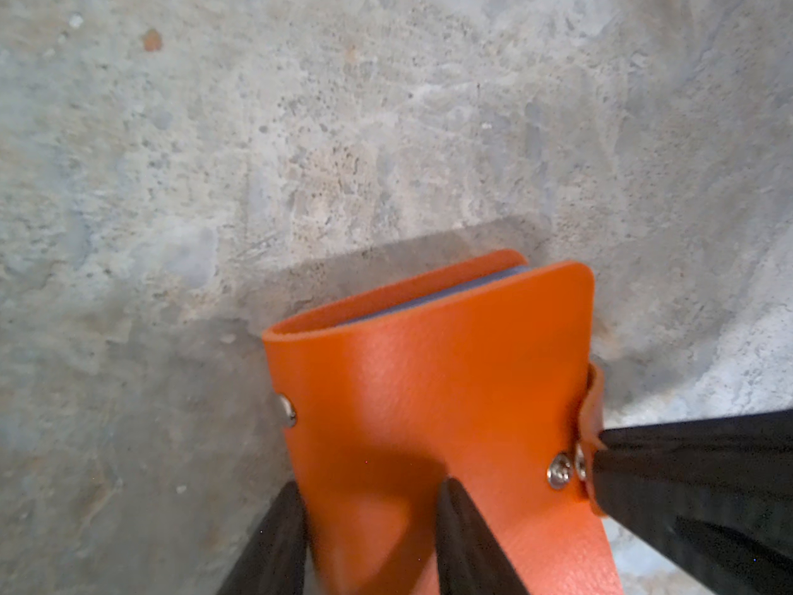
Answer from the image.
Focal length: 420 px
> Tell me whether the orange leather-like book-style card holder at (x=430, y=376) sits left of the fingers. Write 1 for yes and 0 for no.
0
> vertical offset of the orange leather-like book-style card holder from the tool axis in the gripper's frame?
30 millimetres up relative to the gripper axis.
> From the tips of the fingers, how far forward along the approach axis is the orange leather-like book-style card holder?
The orange leather-like book-style card holder is 5 millimetres ahead.
